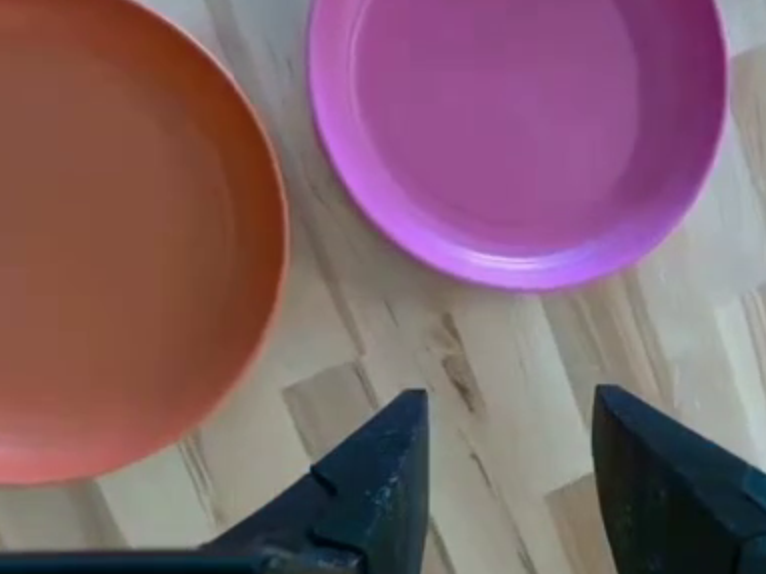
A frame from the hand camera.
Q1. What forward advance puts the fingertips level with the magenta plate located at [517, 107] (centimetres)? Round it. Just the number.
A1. 23

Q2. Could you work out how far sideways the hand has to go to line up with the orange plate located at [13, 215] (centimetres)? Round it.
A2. left by 20

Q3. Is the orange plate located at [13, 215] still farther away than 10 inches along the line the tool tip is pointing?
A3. No.

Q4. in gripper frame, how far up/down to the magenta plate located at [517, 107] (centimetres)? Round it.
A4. up by 4

